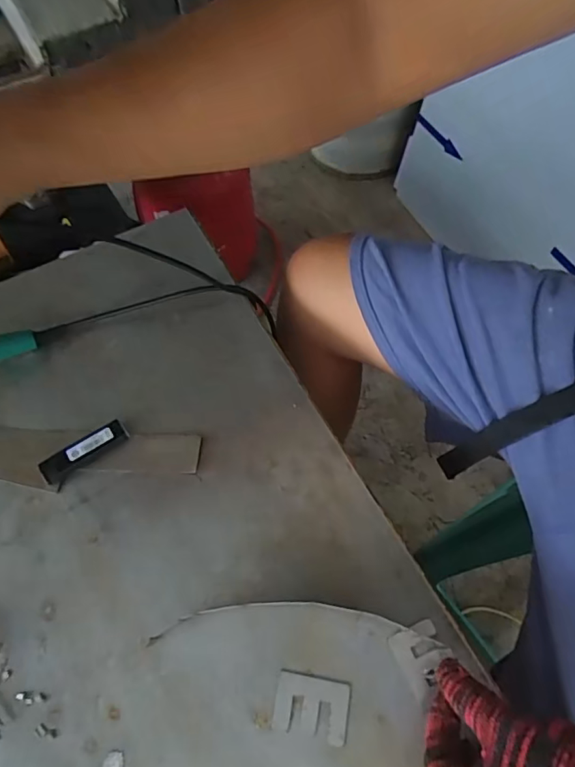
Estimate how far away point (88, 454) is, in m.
0.454
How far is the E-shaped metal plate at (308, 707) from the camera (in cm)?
36.7
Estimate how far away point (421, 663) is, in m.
0.376
